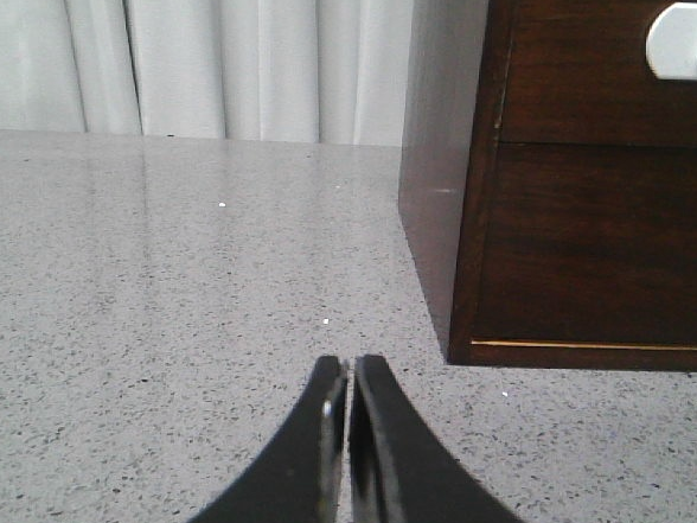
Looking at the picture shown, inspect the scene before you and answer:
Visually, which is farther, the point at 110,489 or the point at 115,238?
the point at 115,238

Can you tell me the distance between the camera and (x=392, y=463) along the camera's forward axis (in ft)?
0.256

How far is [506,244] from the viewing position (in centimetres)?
27.6

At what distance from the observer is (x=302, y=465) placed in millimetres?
77

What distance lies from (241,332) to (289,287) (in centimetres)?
5.9

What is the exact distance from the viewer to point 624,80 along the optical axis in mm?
246

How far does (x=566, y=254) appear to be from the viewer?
27.8cm

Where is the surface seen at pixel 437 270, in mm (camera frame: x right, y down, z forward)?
(50, 5, 326)

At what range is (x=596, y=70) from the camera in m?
0.244

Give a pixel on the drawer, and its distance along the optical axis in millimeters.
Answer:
[618,59], 242 millimeters

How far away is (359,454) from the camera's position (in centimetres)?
9.7

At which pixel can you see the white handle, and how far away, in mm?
(689, 42), 235 mm

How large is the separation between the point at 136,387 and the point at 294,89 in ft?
1.709

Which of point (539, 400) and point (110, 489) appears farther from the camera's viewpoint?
point (539, 400)

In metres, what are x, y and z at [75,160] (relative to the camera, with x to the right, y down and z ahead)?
(-0.291, -0.108, 0.625)

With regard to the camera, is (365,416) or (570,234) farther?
(570,234)

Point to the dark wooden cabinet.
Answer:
[440, 184]

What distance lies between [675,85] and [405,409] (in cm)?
22.4

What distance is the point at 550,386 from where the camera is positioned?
29.0 centimetres

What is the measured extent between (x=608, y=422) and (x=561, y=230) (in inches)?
3.47
